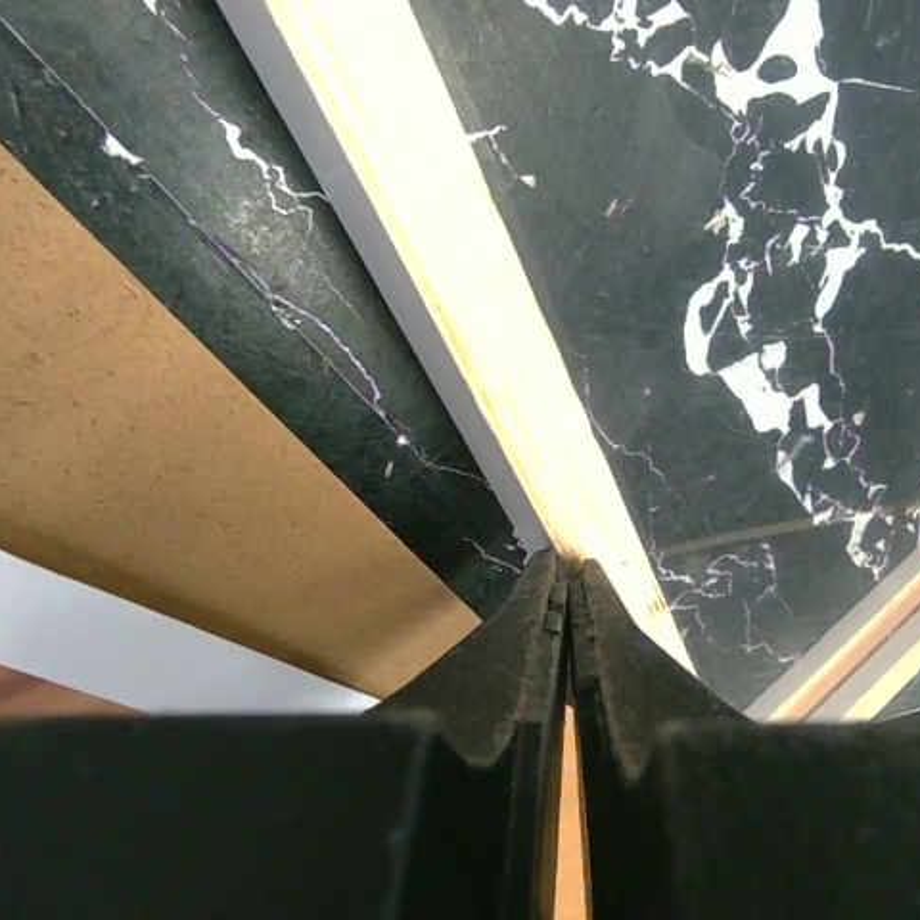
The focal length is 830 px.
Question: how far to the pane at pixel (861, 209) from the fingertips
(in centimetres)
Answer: The gap is 10.4cm.

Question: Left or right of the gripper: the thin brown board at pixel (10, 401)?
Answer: From what I can see, left.

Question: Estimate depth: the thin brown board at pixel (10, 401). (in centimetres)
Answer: 10.1cm or so.

